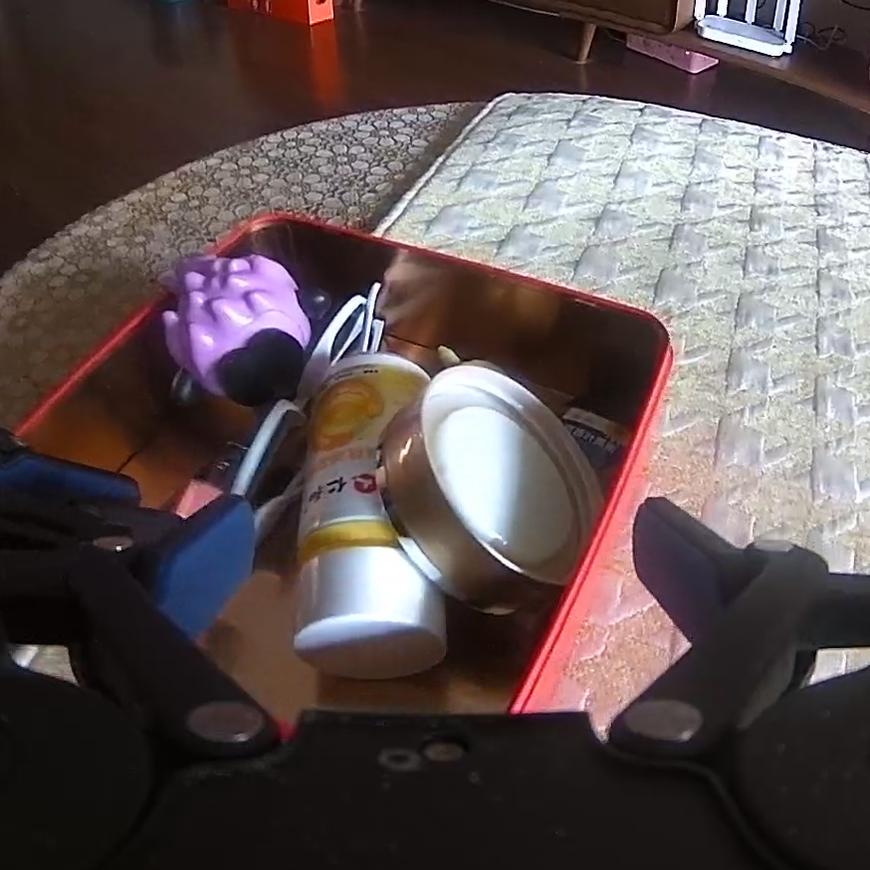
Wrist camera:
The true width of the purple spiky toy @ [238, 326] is 53 millimetres.
